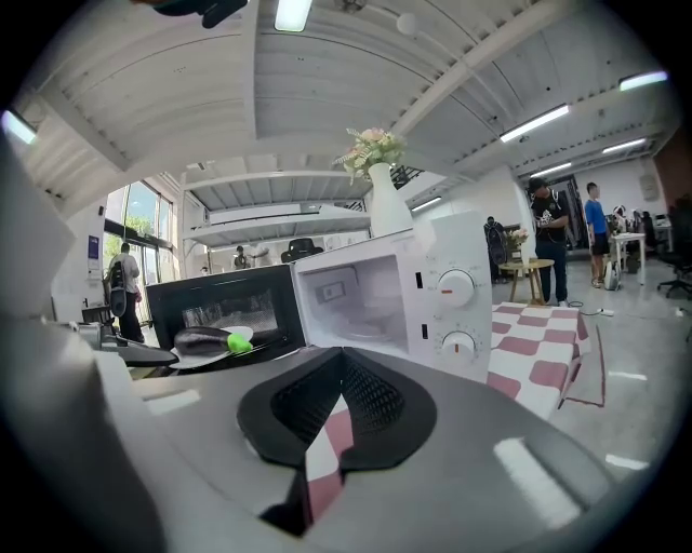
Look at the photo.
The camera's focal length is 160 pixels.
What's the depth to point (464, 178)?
3066 mm
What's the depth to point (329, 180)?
1495 mm
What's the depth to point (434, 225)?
169 mm
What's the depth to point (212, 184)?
1038 mm
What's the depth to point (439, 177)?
3219 mm
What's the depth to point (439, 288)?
162 mm
